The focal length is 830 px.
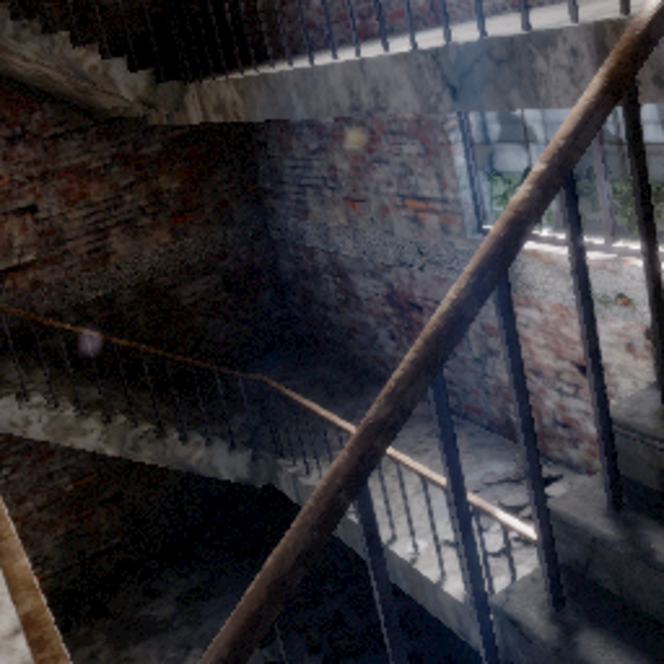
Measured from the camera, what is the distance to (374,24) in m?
6.77

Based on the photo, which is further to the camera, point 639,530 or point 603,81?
point 639,530

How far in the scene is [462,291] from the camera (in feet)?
5.33

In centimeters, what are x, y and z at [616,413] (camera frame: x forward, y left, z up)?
(206, -65, -17)

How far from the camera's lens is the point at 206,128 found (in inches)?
366

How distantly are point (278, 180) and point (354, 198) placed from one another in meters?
1.52

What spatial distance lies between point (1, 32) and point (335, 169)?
3.51 m

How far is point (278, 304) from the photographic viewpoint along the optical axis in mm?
10306

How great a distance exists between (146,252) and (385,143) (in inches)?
131

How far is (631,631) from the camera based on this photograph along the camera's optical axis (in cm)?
185

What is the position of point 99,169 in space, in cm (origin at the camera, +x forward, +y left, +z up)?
(876, 258, 181)

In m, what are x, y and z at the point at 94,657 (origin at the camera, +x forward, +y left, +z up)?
(8.63, 2.44, -3.21)

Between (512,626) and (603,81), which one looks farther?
(512,626)

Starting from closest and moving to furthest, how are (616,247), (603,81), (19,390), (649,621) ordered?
(603,81) < (649,621) < (616,247) < (19,390)

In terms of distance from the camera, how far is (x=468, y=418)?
7853mm

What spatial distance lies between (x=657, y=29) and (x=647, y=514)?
103 cm

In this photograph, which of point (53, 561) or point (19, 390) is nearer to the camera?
point (19, 390)

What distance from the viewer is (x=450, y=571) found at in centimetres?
601

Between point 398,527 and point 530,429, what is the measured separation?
495cm

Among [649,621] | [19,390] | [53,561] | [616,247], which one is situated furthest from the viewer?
[53,561]

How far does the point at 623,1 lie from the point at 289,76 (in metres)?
2.46

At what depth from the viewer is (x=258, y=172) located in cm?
967

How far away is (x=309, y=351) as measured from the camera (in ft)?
33.3
